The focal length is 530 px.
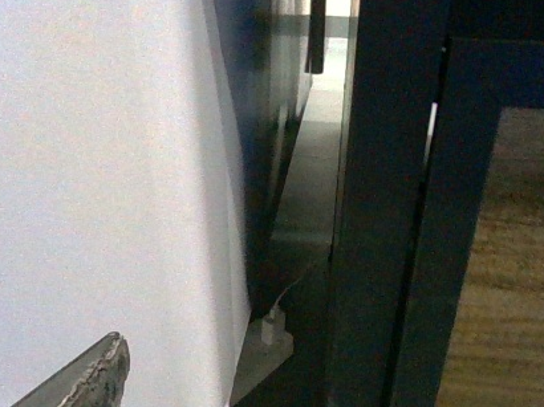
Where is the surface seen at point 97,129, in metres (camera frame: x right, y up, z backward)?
(-0.077, 0.033, -0.240)

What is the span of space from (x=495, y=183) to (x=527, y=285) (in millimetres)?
70

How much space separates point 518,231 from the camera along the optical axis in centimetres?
27.5

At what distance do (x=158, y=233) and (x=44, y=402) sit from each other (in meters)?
0.188

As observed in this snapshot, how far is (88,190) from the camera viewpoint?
10.00 inches

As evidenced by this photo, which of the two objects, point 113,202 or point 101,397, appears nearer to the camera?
point 101,397

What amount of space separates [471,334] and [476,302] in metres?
0.025

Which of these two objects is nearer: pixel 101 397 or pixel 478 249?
pixel 101 397

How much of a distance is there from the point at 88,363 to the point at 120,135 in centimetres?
16.8

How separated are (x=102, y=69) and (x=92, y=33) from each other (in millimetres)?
14

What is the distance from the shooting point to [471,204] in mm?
259

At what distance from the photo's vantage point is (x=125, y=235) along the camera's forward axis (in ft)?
0.863

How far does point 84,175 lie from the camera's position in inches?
9.87

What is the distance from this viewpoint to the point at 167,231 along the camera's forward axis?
26.1 centimetres

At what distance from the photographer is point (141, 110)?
23.4 cm

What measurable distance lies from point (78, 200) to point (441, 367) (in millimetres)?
228

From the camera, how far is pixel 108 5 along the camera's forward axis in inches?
8.45

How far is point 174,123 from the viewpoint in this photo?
235mm

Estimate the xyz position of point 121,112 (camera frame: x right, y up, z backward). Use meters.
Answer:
(-0.065, 0.039, -0.235)

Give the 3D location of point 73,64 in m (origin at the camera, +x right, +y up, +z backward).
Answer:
(-0.083, 0.058, -0.227)
